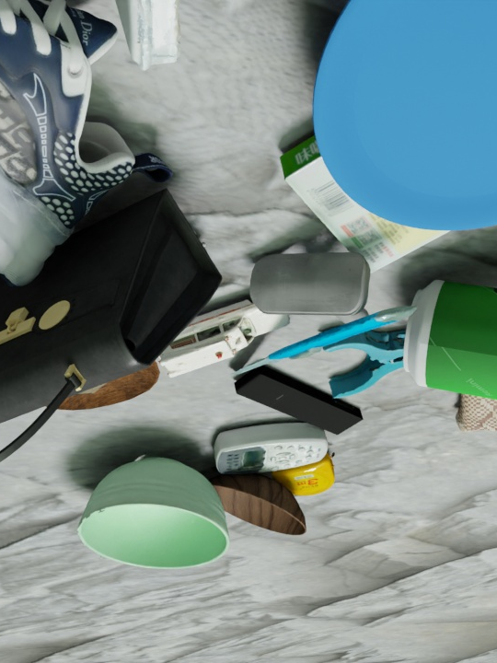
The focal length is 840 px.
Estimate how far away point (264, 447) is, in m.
0.834
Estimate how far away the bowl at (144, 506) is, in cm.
84.7
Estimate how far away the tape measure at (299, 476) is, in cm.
89.8
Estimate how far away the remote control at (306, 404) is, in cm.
80.0
